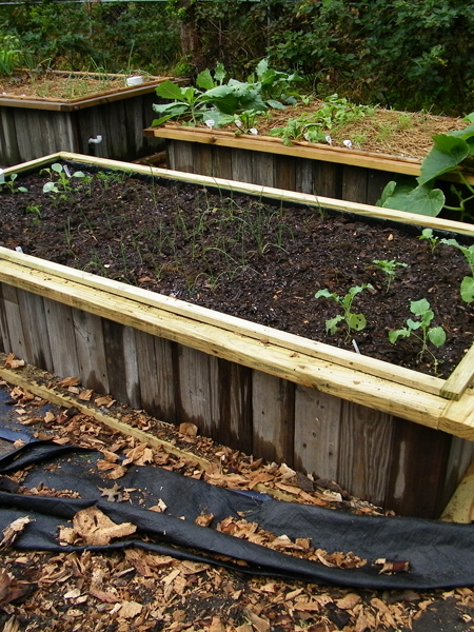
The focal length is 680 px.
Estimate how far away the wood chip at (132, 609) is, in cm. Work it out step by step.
Edge pixels: (118, 610), (142, 610)
Actual size ≈ 5.6 cm
Size in the image = 142 - 118 = 24 px
Depth = focal length * actual size / size in the image = 680 * 5.6 / 24 = 158.7 cm
